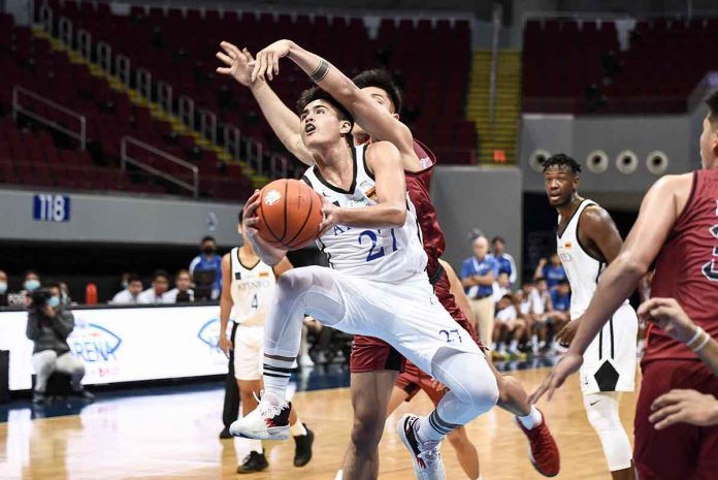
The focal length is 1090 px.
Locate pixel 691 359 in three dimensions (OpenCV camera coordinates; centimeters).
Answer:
(108, 39, 353)

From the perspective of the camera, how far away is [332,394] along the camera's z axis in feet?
42.2

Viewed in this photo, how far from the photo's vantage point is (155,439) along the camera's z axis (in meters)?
9.45

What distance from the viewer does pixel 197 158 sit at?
20609 millimetres

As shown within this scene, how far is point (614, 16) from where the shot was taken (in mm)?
28906

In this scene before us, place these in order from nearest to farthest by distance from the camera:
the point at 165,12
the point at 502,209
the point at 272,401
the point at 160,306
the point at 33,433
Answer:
the point at 272,401
the point at 33,433
the point at 160,306
the point at 502,209
the point at 165,12

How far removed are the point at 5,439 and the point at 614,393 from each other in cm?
549

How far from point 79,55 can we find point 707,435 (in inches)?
851

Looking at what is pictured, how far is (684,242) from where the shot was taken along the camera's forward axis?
3.57 metres

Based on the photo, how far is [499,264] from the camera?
18.6m

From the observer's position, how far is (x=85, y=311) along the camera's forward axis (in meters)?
12.6

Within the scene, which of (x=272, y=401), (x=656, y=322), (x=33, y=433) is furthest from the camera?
(x=33, y=433)

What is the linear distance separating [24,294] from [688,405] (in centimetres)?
1110

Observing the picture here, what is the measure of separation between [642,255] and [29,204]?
1476 centimetres

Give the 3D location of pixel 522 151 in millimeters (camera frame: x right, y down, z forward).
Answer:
(3598, -1952, 23922)

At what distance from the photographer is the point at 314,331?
1659 centimetres

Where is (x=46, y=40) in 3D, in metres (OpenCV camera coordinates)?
(-6.50, -4.15, 22.64)

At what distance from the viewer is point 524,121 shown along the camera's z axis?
2366 cm

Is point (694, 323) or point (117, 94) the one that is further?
point (117, 94)

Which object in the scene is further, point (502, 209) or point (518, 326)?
point (502, 209)

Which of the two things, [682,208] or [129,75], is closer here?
[682,208]

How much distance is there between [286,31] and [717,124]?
24.5 metres

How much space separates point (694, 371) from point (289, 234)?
1743 millimetres
